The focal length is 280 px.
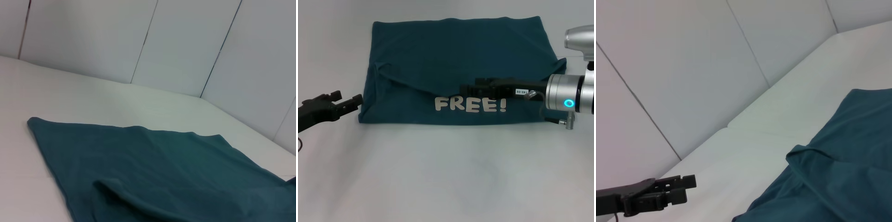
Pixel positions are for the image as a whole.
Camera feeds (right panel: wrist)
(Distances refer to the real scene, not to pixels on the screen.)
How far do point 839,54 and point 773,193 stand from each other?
0.582 meters

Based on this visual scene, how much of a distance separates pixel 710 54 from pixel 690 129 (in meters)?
0.228

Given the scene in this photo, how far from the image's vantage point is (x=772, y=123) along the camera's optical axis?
27.73 inches

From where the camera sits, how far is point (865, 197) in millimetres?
368

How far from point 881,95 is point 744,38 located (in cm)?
47.4

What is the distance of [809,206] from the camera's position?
39.9 centimetres

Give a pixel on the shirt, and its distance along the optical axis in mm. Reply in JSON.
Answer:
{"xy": [855, 161], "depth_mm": 435}

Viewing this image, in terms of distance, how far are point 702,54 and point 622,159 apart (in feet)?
1.171

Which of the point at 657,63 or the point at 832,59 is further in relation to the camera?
the point at 832,59

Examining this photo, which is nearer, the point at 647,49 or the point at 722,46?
the point at 647,49

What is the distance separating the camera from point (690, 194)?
1.998 ft

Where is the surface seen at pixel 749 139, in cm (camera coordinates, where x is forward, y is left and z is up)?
(69.0, -0.8, -6.7)

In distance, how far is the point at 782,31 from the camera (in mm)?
967

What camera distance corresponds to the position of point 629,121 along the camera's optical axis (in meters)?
0.729

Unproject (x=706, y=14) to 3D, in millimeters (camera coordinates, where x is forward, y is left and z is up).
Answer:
(812, 115, 281)

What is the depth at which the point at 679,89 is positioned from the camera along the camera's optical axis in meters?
0.792

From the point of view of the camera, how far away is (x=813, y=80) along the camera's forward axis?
0.806 meters
